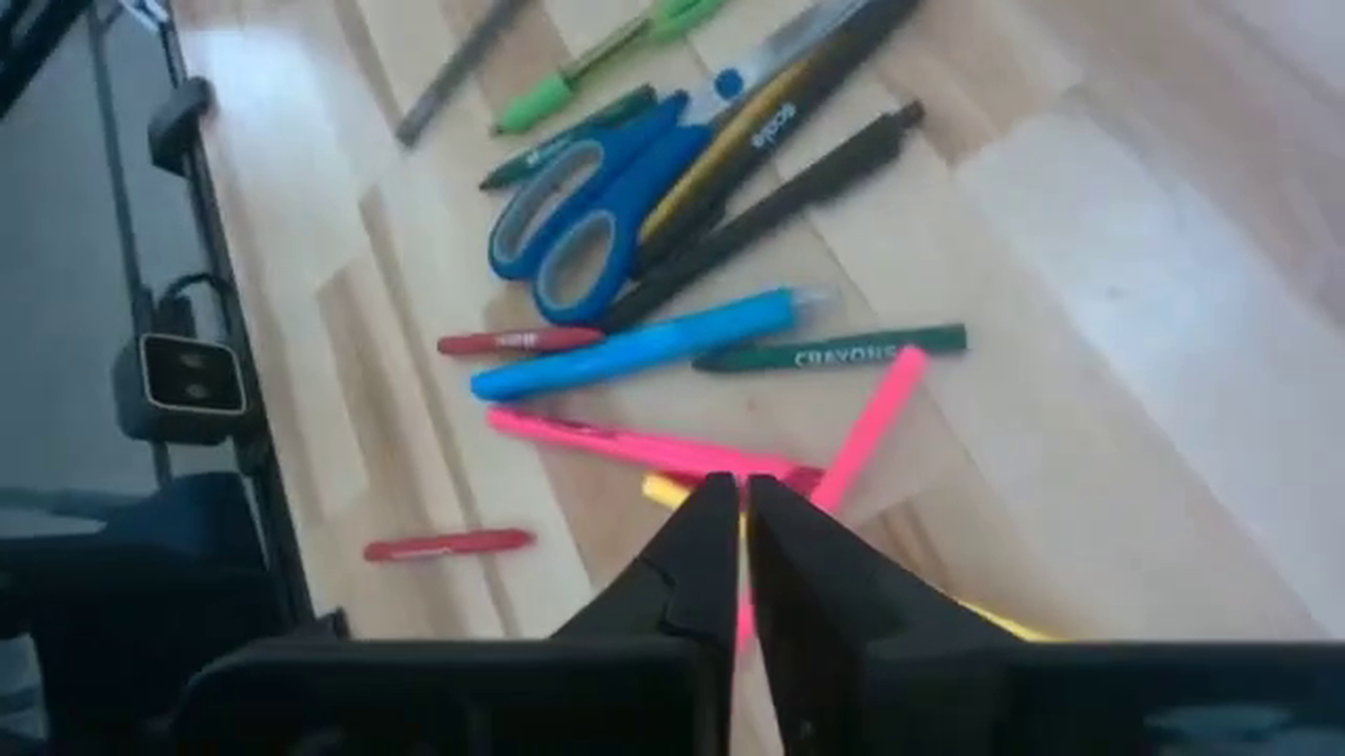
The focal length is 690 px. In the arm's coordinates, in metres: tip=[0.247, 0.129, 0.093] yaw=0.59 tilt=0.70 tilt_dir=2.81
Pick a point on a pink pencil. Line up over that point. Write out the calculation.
Pink pencil: pixel (898, 385)
Spot straight below the gripper: (874, 503)
Offset right in the image: about 0.010 m
Offset up in the image: about 0.036 m
Image right, in the arm's axes = (cos(yaw), sin(yaw)) = (cos(0.59), sin(0.59)) = (0.831, 0.556)
Image up, in the arm's axes = (-sin(yaw), cos(yaw)) = (-0.556, 0.831)
Move = offset right * image right + offset up * image up = 0.010 * (0.831, 0.556) + 0.036 * (-0.556, 0.831) = (-0.012, 0.035) m
New position = tip + move = (0.247, 0.129) + (-0.012, 0.035) = (0.235, 0.164) m
Distance to move = sqrt((-0.012)^2 + 0.035^2) = 0.037 m
Lined up already (within 0.02 m)? 0.037 >= 0.02, so no
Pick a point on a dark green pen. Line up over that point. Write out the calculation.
Dark green pen: pixel (866, 347)
Spot straight below the gripper: (874, 503)
Offset right in the image: about 0.001 m
Offset up in the image: about 0.048 m
Image right, in the arm's axes = (cos(yaw), sin(yaw)) = (cos(0.59), sin(0.59)) = (0.831, 0.556)
Image up, in the arm's axes = (-sin(yaw), cos(yaw)) = (-0.556, 0.831)
Move = offset right * image right + offset up * image up = 0.001 * (0.831, 0.556) + 0.048 * (-0.556, 0.831) = (-0.026, 0.040) m
New position = tip + move = (0.247, 0.129) + (-0.026, 0.040) = (0.221, 0.169) m
Distance to move = sqrt((-0.026)^2 + 0.040^2) = 0.048 m
Lined up already (within 0.02 m)? 0.048 >= 0.02, so no
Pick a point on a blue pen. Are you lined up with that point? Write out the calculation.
Blue pen: pixel (675, 339)
Spot straight below the gripper: (874, 503)
Offset right in the image: about -0.062 m
Offset up in the image: about 0.055 m
Image right, in the arm's axes = (cos(yaw), sin(yaw)) = (cos(0.59), sin(0.59)) = (0.831, 0.556)
Image up, in the arm's axes = (-sin(yaw), cos(yaw)) = (-0.556, 0.831)
Move = offset right * image right + offset up * image up = -0.062 * (0.831, 0.556) + 0.055 * (-0.556, 0.831) = (-0.082, 0.011) m
New position = tip + move = (0.247, 0.129) + (-0.082, 0.011) = (0.165, 0.140) m
Distance to move = sqrt((-0.082)^2 + 0.011^2) = 0.083 m
Lined up (within 0.02 m)? 0.083 >= 0.02, so no
